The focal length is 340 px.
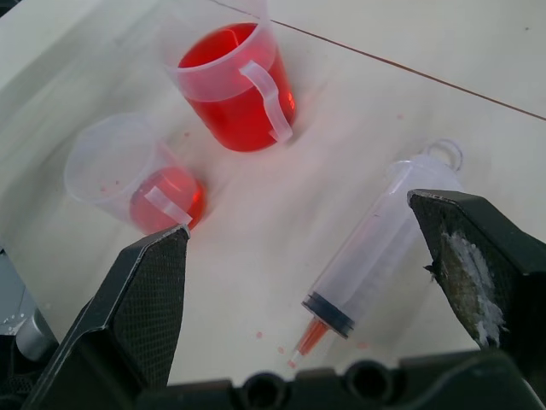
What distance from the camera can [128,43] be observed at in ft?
1.306

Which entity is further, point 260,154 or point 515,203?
point 260,154

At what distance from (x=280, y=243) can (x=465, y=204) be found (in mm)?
160

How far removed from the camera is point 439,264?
8.6 centimetres

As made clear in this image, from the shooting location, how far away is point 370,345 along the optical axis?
0.174 meters

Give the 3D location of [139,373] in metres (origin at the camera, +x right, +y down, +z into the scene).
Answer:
(-0.025, 0.032, 0.063)

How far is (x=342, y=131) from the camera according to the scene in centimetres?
25.4

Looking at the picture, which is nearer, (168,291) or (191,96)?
(168,291)

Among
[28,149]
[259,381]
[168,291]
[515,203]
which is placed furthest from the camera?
[28,149]

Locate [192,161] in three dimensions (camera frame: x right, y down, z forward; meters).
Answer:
(-0.063, -0.035, 0.276)

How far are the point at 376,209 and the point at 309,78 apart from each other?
5.87 inches

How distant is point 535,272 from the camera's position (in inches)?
2.23

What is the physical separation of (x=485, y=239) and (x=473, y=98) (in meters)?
0.211

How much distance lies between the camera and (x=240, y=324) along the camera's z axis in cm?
20.9

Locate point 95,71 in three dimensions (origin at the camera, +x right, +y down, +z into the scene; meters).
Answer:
(-0.206, -0.158, 0.396)

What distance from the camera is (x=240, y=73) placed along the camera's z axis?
207 millimetres

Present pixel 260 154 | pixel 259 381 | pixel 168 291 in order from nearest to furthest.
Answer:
pixel 259 381 < pixel 168 291 < pixel 260 154

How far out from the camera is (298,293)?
0.692 ft

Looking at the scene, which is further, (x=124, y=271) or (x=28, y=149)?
(x=28, y=149)

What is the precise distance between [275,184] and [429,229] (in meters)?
0.164

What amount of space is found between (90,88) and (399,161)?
1.144ft

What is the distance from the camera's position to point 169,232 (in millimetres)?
92

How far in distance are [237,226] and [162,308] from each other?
16.5cm
